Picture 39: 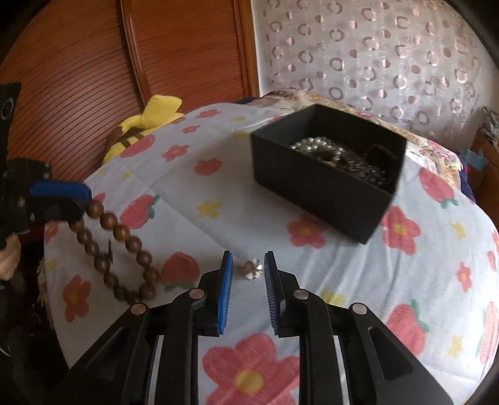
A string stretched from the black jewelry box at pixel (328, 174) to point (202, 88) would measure 101 cm.
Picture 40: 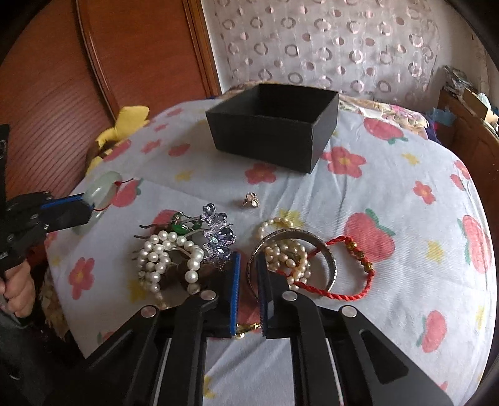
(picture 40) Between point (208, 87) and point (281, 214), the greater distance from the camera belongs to point (208, 87).
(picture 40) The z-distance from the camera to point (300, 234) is 13 cm.
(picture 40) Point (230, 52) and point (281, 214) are 227 cm apart.
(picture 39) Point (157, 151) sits 28 cm from the camera.
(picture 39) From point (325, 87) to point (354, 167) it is 195 cm.
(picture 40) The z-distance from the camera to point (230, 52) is 159 cm.
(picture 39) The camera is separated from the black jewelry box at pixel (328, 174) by 12 cm.
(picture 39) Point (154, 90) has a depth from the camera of 65 cm.
